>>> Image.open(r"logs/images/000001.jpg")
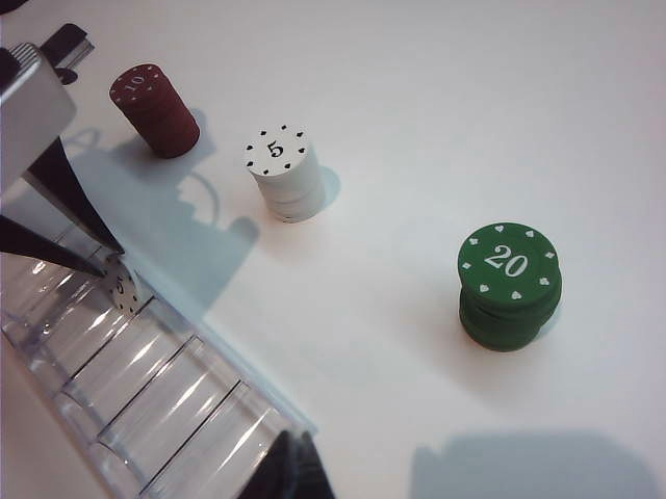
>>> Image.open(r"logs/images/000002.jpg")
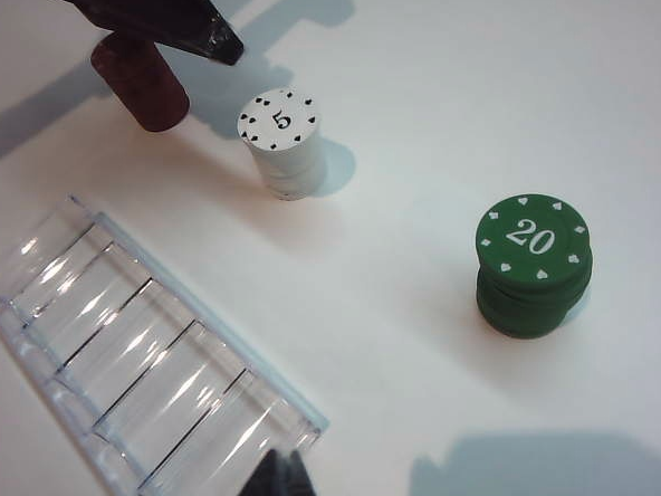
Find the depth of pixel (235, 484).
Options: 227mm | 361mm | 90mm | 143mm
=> 227mm
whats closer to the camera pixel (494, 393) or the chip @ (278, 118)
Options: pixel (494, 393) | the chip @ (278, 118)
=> pixel (494, 393)
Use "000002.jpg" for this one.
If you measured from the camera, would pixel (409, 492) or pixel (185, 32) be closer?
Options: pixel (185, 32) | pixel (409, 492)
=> pixel (409, 492)
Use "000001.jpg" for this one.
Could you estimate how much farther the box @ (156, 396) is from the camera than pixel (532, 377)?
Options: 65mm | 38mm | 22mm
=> 38mm
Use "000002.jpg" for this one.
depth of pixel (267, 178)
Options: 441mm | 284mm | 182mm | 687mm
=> 284mm
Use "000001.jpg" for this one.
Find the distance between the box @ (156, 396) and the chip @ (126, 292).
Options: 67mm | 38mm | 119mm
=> 67mm
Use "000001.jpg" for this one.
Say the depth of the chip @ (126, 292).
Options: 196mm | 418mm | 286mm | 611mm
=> 286mm
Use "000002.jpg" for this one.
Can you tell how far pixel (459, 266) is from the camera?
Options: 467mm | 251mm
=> 251mm
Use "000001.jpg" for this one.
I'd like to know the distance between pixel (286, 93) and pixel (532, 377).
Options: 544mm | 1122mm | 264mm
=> 264mm
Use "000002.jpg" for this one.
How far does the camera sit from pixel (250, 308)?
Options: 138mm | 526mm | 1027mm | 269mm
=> 269mm
